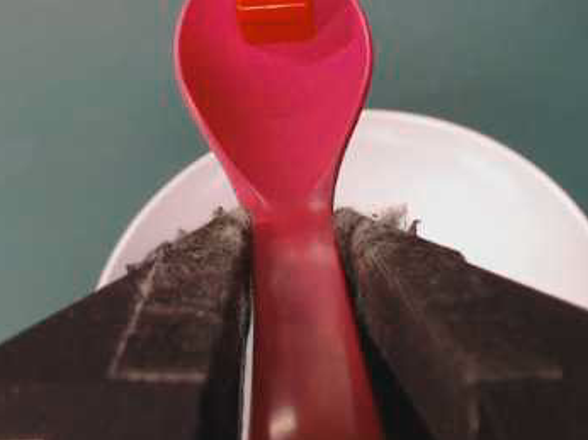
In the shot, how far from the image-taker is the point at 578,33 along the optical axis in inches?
17.51

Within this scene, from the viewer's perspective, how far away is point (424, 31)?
0.46 meters

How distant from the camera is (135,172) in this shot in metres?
0.43

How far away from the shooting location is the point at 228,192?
35.9 centimetres

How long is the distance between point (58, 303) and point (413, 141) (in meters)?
0.15

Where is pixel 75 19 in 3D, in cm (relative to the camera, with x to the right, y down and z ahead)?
(-9.7, -8.9, 48.3)

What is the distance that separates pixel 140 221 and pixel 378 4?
0.17 meters

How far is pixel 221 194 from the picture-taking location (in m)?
0.36

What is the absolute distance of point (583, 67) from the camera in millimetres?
436

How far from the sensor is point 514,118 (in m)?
0.43

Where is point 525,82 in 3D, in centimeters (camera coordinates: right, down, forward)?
(9.0, -5.4, 43.5)

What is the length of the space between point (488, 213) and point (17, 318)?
176mm

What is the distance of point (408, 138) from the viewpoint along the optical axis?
0.35 metres

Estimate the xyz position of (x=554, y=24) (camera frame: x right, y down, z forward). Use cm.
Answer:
(10.4, -7.8, 44.8)

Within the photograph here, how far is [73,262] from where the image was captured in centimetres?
41.5
